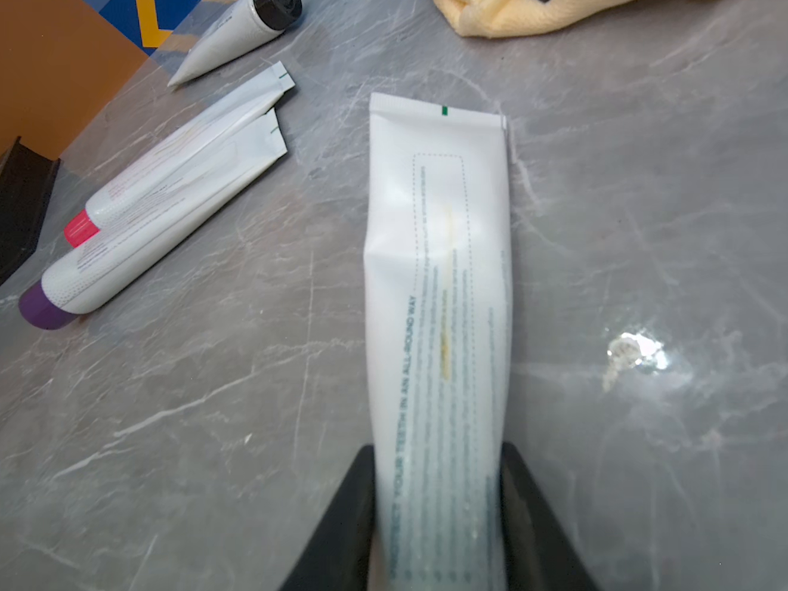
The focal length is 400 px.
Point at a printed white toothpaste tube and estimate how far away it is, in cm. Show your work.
Location: (251, 100)
Edges: (65, 236), (287, 72)
Size in the image = √((287 - 65)² + (236 - 72)²) = 276 px
Real size ≈ 15.9 cm
Distance = focal length · real size / size in the image = 400 · 15.9 / 276 = 23.0 cm
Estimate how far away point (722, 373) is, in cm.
8.9
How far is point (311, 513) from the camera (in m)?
0.118
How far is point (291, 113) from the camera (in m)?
0.236
